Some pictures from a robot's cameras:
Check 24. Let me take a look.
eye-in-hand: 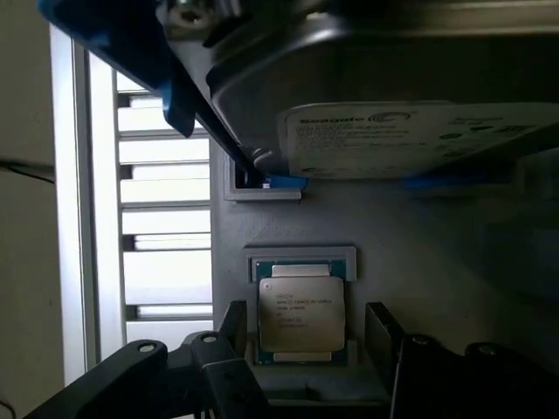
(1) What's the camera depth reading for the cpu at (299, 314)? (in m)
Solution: 0.17 m
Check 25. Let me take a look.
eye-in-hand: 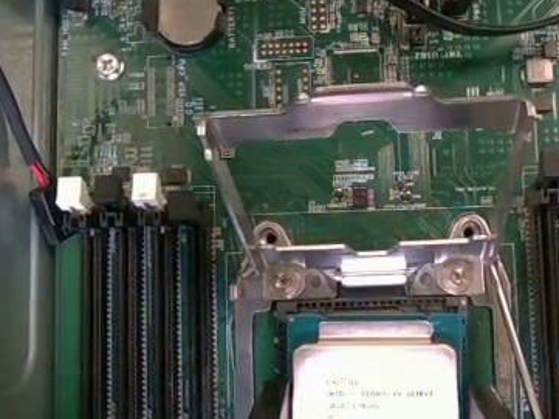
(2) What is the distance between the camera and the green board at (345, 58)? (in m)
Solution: 0.18 m
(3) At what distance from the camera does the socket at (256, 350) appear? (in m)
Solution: 0.17 m
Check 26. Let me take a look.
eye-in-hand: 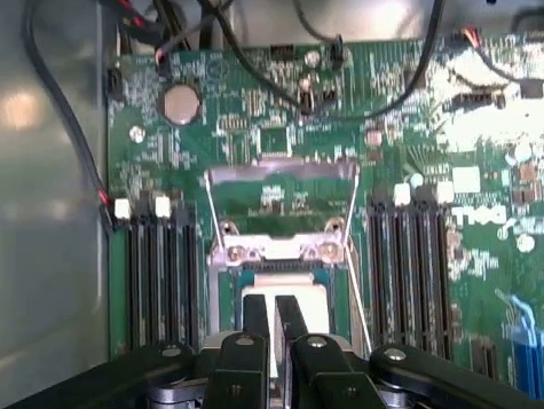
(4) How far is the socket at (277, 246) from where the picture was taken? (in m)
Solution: 0.23 m
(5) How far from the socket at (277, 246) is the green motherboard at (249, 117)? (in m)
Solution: 0.07 m
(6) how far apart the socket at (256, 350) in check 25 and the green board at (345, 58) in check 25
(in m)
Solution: 0.09 m
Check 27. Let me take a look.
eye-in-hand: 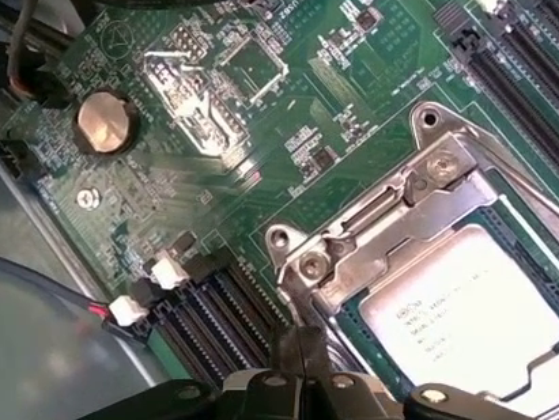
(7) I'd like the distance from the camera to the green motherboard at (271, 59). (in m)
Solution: 0.16 m
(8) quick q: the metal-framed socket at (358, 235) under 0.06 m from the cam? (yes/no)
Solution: No
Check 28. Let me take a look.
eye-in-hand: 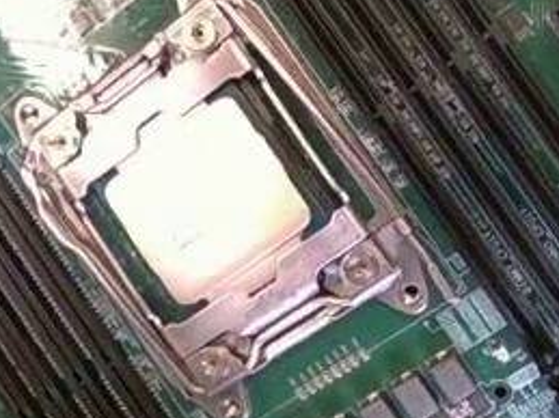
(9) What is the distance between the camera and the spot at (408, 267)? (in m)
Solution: 0.21 m
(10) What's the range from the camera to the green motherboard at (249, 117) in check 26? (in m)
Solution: 0.24 m
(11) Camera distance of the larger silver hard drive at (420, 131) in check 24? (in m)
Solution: 0.08 m
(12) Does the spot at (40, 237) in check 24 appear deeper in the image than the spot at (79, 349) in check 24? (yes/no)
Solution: Yes
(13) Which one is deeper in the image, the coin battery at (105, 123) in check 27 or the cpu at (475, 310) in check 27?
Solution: The coin battery
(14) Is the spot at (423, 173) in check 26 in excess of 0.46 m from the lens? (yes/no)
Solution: No
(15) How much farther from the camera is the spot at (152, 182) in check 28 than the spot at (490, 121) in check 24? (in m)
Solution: 0.14 m
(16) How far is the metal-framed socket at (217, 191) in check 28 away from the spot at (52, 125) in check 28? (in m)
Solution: 0.05 m
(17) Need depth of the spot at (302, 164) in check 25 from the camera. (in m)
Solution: 0.17 m
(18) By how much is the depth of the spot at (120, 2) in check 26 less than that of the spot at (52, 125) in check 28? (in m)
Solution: 0.03 m
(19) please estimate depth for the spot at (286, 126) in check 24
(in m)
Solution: 0.07 m
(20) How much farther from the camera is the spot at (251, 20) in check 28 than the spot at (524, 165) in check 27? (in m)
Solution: 0.07 m
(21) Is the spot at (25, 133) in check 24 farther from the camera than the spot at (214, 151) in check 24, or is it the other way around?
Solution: The spot at (25, 133) in check 24
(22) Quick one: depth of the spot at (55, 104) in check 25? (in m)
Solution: 0.19 m
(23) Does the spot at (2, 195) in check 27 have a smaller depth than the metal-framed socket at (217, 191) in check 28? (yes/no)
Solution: Yes
